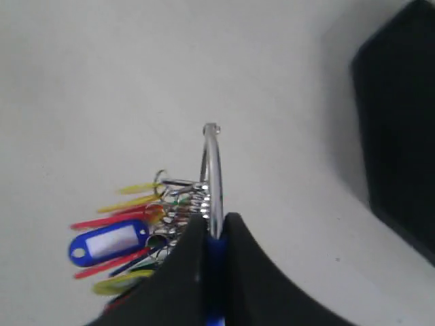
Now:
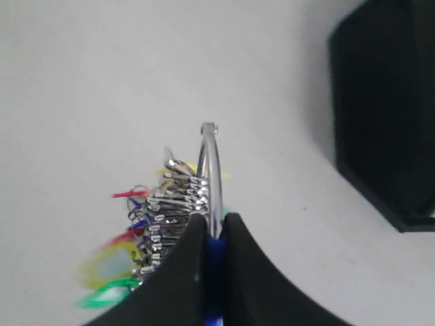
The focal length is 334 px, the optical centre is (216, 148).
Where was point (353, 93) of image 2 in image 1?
[383, 125]
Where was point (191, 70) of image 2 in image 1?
[203, 110]
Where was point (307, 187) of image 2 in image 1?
[338, 234]
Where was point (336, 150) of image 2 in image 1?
[369, 190]
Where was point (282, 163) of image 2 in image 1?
[307, 207]
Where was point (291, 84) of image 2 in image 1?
[313, 118]
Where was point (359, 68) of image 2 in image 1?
[388, 96]
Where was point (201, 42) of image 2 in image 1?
[213, 79]
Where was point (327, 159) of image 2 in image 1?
[359, 201]
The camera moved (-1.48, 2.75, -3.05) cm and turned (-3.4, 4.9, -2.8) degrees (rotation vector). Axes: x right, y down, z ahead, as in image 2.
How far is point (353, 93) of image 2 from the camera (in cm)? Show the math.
In image 1: (383, 125)
Lens distortion: small
Without the rotation = (383, 125) rotated by (3.4, -4.9, 2.8) degrees = (351, 113)
Shift in y = 113 - 93 = 20 px
Pixels from centre = 113 - 148 = -35 px
Depth = (focal length * move down - pixels from centre * move ahead) / shift = (334 * 2.75 - (-35) * (-3.05)) / 20 = (918.5 - 106.75) / 20 = 811.75 / 20 = 40.6 cm
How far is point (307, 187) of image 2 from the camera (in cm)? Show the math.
In image 1: (338, 234)
Lens distortion: small
Without the rotation = (338, 234) rotated by (3.4, -4.9, 2.8) degrees = (301, 216)
Shift in y = 216 - 187 = 29 px
Pixels from centre = 216 - 148 = 68 px
Depth = (focal length * move down - pixels from centre * move ahead) / shift = (334 * 2.75 - 68 * (-3.05)) / 29 = (918.5 - (-207.4)) / 29 = 1125.9 / 29 = 38.8 cm
